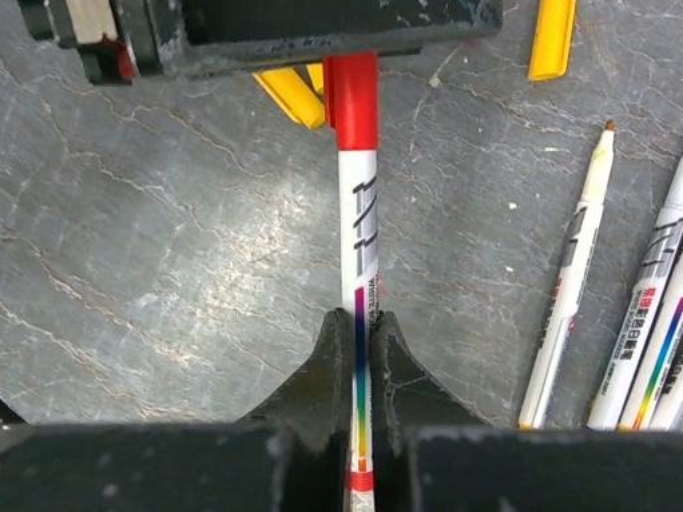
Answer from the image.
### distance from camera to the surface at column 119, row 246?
Somewhere near 9.4 inches.

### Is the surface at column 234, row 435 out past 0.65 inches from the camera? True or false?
True.

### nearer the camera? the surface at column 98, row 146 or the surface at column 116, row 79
The surface at column 116, row 79.

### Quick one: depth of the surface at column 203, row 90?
Close to 9.1 inches.

